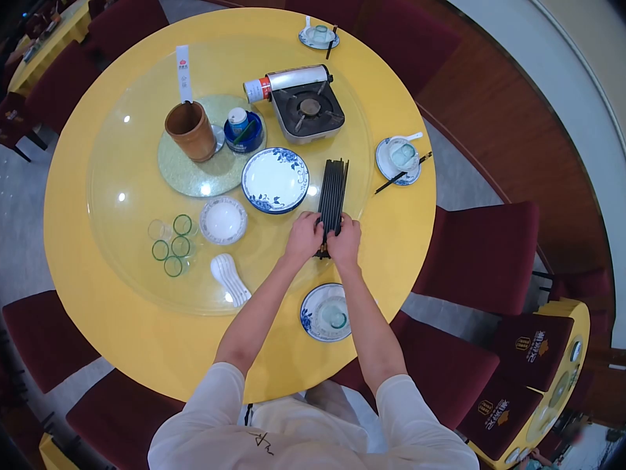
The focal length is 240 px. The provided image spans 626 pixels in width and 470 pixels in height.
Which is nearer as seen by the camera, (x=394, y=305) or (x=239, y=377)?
(x=239, y=377)

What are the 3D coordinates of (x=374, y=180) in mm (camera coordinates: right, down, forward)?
(179, -158, 677)

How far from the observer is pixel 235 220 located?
532 mm

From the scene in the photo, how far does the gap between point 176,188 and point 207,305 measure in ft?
1.096

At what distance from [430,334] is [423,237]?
16.38 inches

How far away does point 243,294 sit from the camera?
0.572m

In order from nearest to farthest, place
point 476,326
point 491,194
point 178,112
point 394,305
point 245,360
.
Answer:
point 245,360 < point 178,112 < point 394,305 < point 476,326 < point 491,194

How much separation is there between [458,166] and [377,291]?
5.062 feet

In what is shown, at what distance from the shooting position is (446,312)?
1.512 meters

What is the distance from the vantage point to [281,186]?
1.876 ft

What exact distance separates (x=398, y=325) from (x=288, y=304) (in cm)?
62.6

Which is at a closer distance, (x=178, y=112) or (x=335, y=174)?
(x=178, y=112)

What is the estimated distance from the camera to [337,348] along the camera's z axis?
634mm

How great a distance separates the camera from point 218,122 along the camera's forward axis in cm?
61.0

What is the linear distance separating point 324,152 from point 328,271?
1.088 ft

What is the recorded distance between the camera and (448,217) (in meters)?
0.991

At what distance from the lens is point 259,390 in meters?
0.593

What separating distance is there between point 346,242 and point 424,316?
50.70 inches

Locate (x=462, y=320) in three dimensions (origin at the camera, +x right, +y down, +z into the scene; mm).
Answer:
(1132, 656, 1501)

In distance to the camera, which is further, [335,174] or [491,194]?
[491,194]

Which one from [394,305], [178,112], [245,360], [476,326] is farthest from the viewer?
[476,326]

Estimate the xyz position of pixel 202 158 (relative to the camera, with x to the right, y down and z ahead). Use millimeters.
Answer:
(-305, -209, 597)

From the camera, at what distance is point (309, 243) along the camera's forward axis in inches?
20.53
